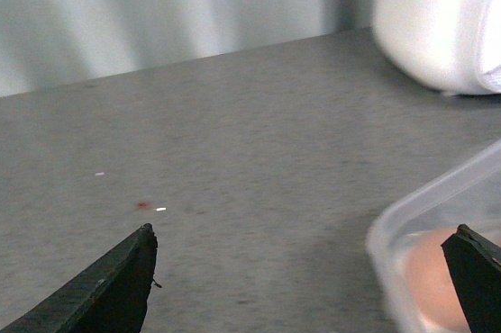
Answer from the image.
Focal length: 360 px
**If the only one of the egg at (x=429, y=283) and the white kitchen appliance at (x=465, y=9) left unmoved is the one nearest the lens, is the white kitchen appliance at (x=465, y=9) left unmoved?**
no

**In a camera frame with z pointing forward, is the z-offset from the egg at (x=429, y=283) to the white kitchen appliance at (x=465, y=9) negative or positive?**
positive

